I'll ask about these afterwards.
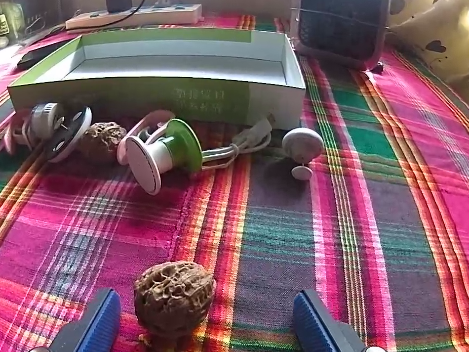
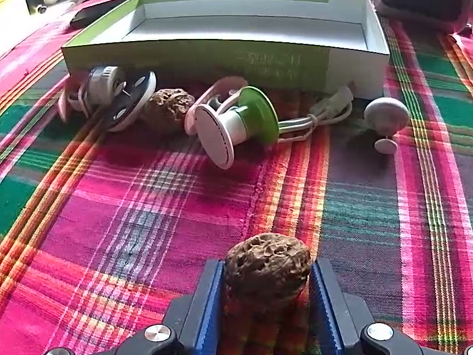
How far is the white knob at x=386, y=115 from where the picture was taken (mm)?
171
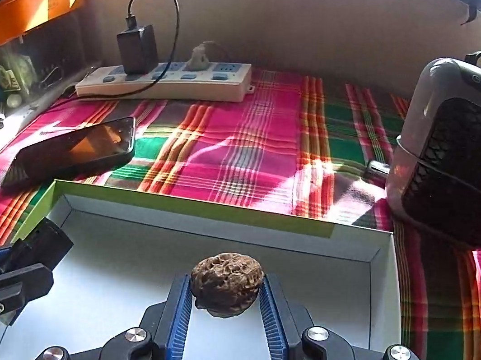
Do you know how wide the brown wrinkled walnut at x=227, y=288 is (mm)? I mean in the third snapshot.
30
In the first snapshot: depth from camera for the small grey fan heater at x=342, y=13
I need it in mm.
261
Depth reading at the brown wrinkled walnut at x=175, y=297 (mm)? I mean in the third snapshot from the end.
101
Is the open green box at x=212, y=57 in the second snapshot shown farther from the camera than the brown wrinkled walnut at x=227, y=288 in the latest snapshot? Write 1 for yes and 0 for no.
1
